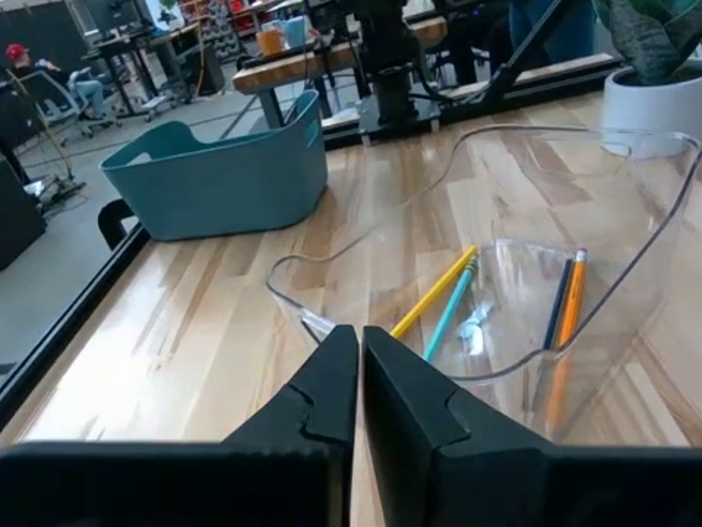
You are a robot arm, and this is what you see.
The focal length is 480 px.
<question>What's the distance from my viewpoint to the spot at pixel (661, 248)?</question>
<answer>Close to 39.3 centimetres.</answer>
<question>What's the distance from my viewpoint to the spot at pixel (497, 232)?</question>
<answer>Close to 46.8 centimetres.</answer>
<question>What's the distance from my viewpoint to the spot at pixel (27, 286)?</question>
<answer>Close to 282.6 centimetres.</answer>
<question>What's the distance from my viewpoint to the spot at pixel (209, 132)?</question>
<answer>Close to 438.9 centimetres.</answer>
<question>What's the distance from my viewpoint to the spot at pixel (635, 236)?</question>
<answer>Close to 41.4 centimetres.</answer>
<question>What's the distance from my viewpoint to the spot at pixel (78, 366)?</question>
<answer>Close to 44.0 centimetres.</answer>
